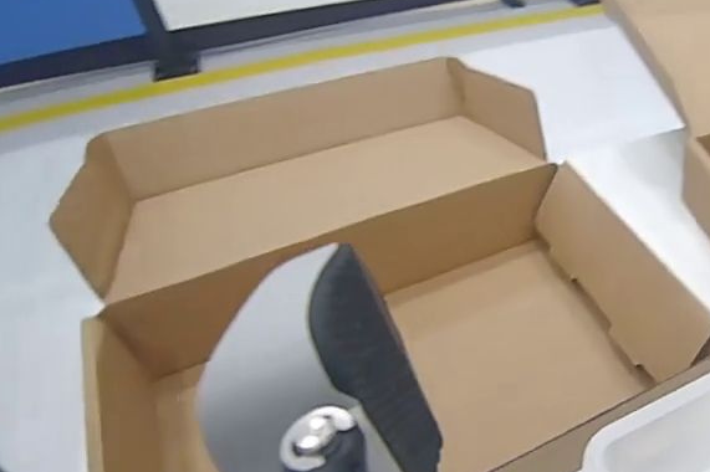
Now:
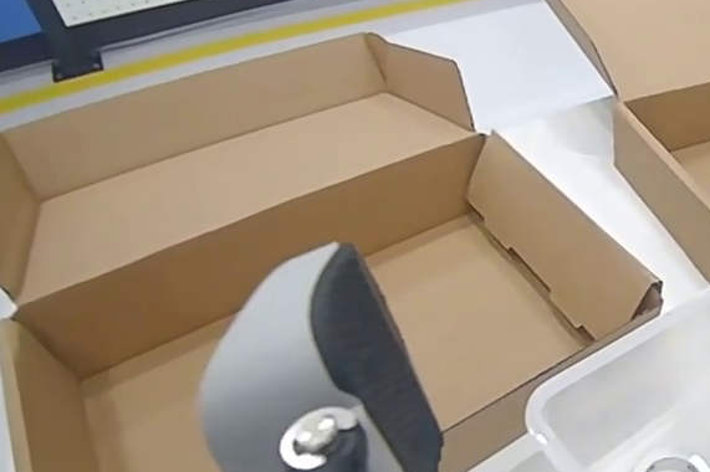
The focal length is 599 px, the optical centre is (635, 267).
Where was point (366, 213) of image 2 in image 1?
[435, 234]
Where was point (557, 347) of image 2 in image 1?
[616, 385]
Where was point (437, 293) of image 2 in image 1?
[498, 319]
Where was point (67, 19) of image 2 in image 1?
[169, 23]
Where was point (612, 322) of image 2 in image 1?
[673, 364]
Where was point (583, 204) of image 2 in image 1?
[648, 237]
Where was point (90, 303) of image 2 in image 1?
[172, 307]
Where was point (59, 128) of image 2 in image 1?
[156, 134]
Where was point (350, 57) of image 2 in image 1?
[431, 79]
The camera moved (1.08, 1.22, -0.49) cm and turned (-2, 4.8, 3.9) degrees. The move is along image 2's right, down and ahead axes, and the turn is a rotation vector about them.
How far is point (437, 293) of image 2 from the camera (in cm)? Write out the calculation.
Match in image 1: (498, 319)
Lens distortion: small
Without the rotation = (498, 319) rotated by (2, -4.8, -3.9) degrees = (448, 310)
Disparity in y = 310 − 293 = 17 px
Pixels from centre = 310 − 267 = 43 px
Depth = (focal length × move down − pixels from centre × move ahead) ÷ disparity = (599 × 1.22 − 43 × (-0.49)) ÷ 17 = (730.78 − (-21.07)) ÷ 17 = 751.85 ÷ 17 = 44.2 cm
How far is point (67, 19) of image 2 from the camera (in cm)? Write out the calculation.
Match in image 1: (169, 23)
Lens distortion: too large to triangulate
Depth by eye ≈ 162.1 cm
